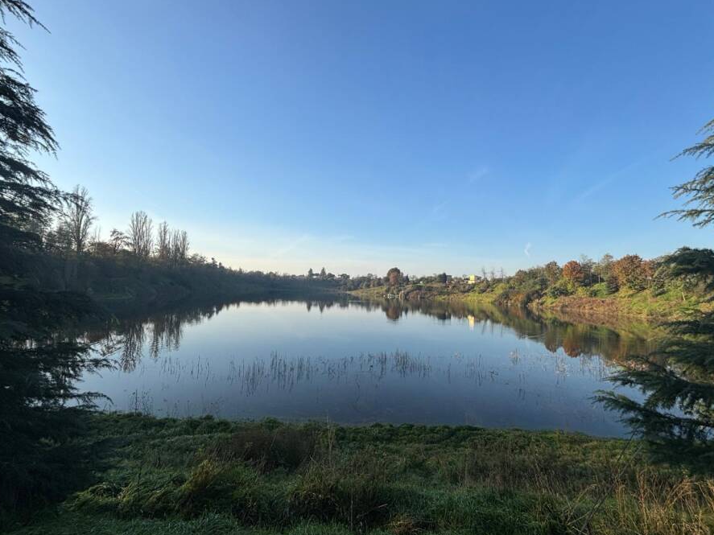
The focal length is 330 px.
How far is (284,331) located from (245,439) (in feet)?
78.9

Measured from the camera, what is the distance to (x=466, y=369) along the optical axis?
1926cm

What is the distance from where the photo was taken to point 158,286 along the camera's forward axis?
59.7m

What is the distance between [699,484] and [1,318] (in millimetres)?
9289

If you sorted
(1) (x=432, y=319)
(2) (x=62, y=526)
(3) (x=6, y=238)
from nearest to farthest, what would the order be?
(2) (x=62, y=526), (3) (x=6, y=238), (1) (x=432, y=319)

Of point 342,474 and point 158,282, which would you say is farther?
point 158,282

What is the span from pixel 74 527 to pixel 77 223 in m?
4.83

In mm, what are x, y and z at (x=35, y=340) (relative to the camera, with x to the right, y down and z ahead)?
(-3911, 890, 3835)

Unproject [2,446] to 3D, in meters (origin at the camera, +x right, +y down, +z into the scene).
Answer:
(-3.80, 1.91, 3.36)

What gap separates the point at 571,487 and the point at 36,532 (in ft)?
25.0

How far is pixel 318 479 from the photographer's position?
183 inches

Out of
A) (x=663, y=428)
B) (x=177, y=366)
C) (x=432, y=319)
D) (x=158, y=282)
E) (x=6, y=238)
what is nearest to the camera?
(x=6, y=238)

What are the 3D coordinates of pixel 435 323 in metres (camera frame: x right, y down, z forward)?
(10.52, 7.46, 44.08)

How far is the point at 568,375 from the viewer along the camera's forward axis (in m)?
18.8

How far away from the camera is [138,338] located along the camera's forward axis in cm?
2249

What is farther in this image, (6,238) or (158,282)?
(158,282)

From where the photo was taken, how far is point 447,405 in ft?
45.3

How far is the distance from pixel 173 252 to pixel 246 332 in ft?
184

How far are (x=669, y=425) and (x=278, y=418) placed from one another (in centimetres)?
1045

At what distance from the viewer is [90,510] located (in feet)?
13.1

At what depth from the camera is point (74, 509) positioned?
13.1ft

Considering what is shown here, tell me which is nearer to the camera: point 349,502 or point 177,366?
point 349,502

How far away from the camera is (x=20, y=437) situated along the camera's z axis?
3.52 m
